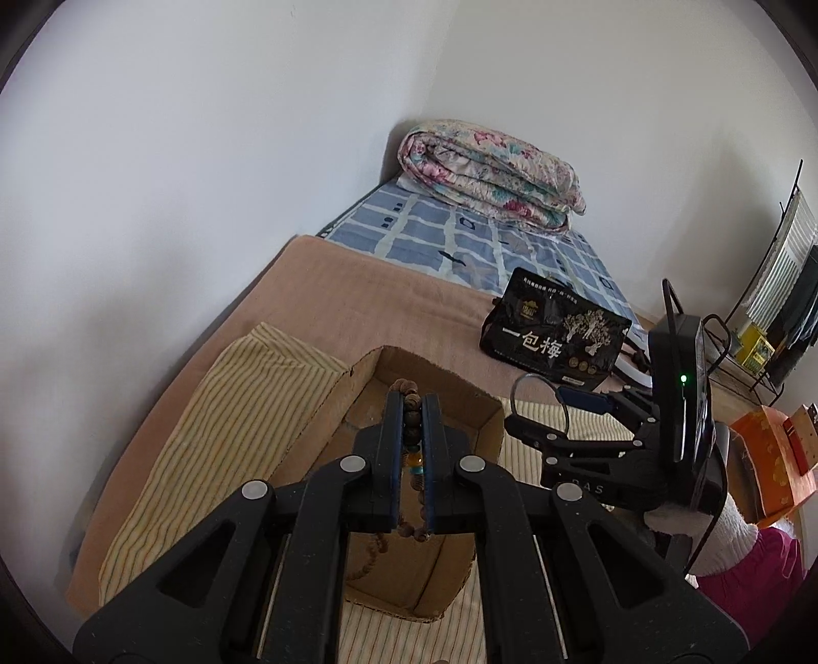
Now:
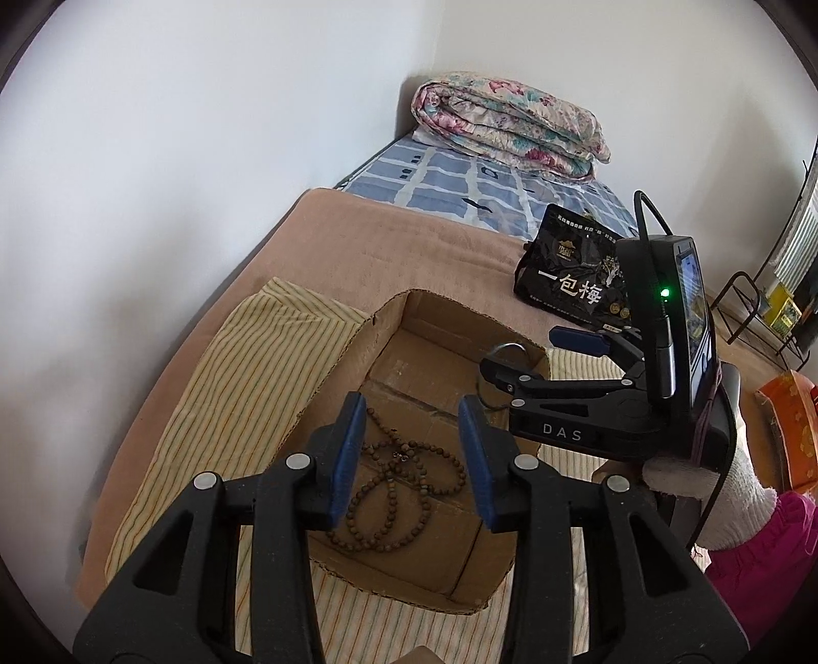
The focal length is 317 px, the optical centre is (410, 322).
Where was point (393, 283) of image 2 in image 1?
[369, 336]
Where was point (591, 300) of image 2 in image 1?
[551, 355]
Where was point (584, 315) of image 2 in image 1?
[544, 368]
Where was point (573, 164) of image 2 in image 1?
[549, 216]
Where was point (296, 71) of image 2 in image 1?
[294, 123]
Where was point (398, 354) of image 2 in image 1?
[370, 401]
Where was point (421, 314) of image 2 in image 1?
[392, 367]
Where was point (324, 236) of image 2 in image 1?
[308, 285]
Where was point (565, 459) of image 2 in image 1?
hidden
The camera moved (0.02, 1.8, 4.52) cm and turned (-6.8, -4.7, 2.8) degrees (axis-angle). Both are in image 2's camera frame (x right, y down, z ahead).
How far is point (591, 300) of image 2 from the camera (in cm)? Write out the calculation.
In image 1: (551, 355)
Lens distortion: too large to triangulate
Estimated depth ≈ 41.5 cm
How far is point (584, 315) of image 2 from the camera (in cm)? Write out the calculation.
In image 1: (544, 368)
Lens distortion: too large to triangulate
Estimated depth ≈ 42.8 cm
